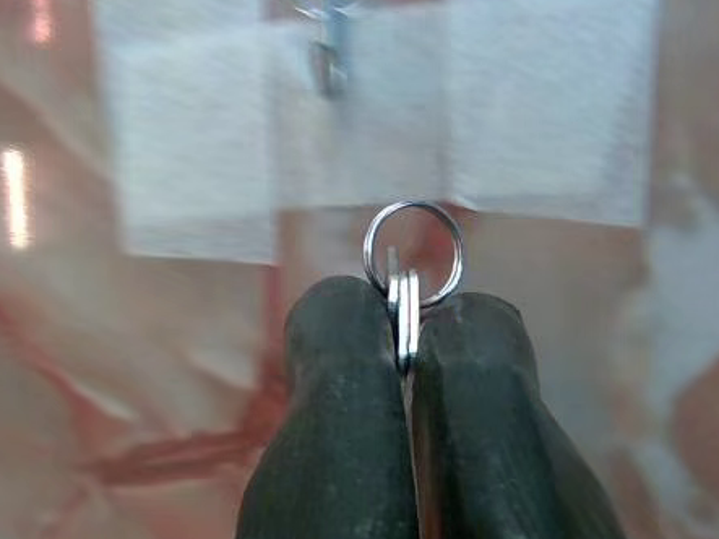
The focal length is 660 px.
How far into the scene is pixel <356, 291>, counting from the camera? Its depth is about 11.5 cm.
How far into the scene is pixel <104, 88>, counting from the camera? Its depth is about 12.8 cm.
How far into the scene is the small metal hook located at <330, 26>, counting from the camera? Its depth is about 11.7 cm.
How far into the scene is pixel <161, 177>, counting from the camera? Its depth is about 13.1 cm.
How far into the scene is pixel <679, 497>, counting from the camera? Its depth is about 13.0 cm.
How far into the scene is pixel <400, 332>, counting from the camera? Its depth is about 11.6 cm.
